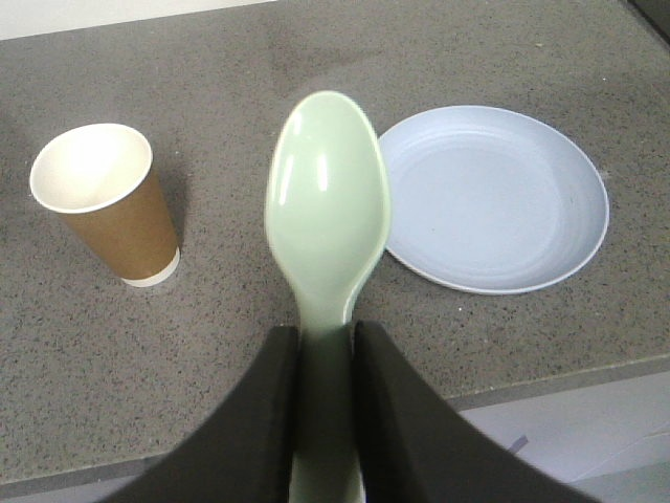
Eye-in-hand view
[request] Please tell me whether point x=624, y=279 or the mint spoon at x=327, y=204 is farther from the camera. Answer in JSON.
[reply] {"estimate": "point x=624, y=279"}
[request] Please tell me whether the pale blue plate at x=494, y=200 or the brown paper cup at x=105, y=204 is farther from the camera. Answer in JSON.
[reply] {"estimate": "pale blue plate"}
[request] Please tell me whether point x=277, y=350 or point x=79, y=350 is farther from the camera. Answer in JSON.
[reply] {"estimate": "point x=79, y=350"}
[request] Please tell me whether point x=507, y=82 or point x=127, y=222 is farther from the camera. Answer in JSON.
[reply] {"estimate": "point x=507, y=82"}
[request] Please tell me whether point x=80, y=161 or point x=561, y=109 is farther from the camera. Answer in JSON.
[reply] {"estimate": "point x=561, y=109"}
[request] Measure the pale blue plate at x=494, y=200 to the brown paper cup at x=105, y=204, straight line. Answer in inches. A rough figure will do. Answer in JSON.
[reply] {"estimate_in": 14}
